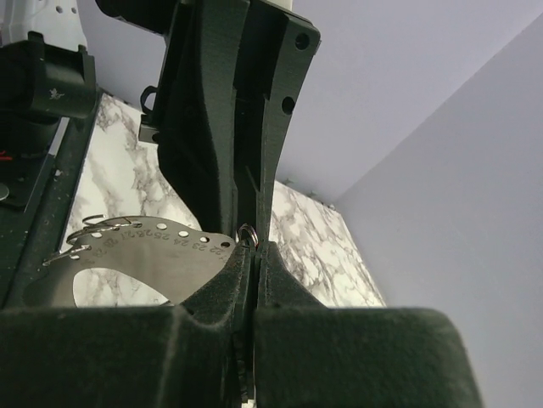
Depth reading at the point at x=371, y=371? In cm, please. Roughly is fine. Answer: Close to 3 centimeters.
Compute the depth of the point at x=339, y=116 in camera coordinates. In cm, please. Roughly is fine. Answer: 84 centimeters or so.
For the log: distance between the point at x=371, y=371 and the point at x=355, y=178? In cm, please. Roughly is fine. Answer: My estimate is 102 centimeters.
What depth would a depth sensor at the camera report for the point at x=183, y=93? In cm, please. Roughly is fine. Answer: Looks like 17 centimeters.
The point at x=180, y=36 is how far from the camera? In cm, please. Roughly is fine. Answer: The depth is 17 centimeters.
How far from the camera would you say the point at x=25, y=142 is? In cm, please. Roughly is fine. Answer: Its depth is about 39 centimeters.
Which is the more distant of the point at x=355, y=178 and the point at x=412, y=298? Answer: Farther: the point at x=355, y=178
